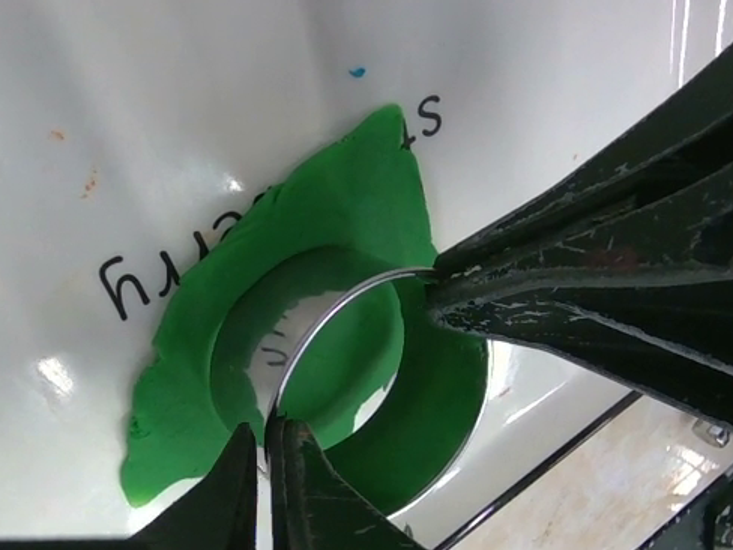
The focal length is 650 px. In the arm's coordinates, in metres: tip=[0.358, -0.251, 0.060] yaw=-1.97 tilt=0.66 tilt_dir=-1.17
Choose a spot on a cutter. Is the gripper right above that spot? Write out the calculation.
Cutter: at (322, 314)
Going straight down, the gripper lands at: (228, 393)
Offset right in the picture ≈ 0.016 m
Offset up in the picture ≈ 0.025 m
Picture right, in the arm's axes = (cos(yaw), sin(yaw)) = (cos(-1.97), sin(-1.97)) = (-0.389, -0.921)
Picture up, in the arm's axes = (-sin(yaw), cos(yaw)) = (0.921, -0.389)
Move = offset right * picture right + offset up * picture up = 0.016 * (-0.389, -0.921) + 0.025 * (0.921, -0.389) = (0.017, -0.024) m
Target = tip + move = (0.358, -0.251) + (0.017, -0.024) = (0.375, -0.275) m
Length of the move = sqrt(0.017^2 + (-0.024)^2) = 0.029 m
Lined up (within 0.02 m)? 0.029 >= 0.02, so no
